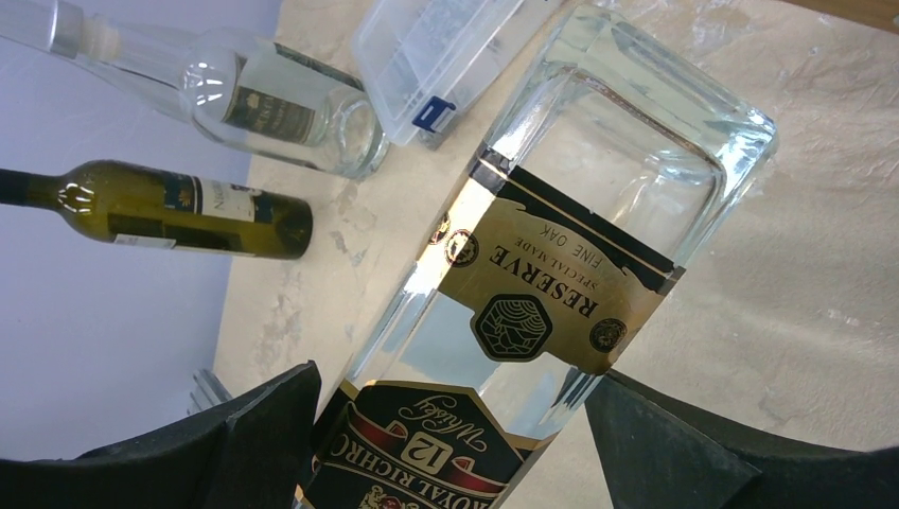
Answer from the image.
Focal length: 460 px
Relative to the end effector, the wine bottle at (x=129, y=204) falls on the left.
Measured sideways from the fingers, the position of the brown label at (x=417, y=451) is 0.8 centimetres left.
